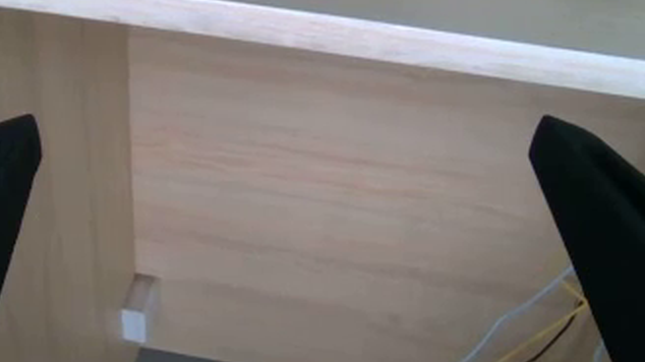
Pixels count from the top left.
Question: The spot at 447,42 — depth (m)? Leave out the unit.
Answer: 0.289

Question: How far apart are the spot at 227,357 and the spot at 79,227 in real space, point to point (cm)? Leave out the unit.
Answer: 54.9

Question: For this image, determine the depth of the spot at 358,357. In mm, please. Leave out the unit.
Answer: 1143

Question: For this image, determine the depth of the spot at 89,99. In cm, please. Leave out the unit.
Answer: 67.0

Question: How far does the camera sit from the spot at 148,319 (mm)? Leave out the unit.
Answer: 1054

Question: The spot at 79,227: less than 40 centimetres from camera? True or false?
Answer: false

